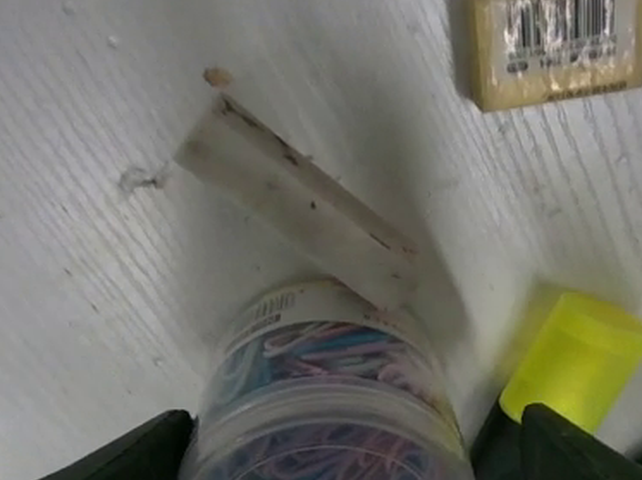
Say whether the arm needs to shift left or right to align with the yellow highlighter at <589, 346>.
right
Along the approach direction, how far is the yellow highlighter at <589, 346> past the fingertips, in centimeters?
~1.8 cm
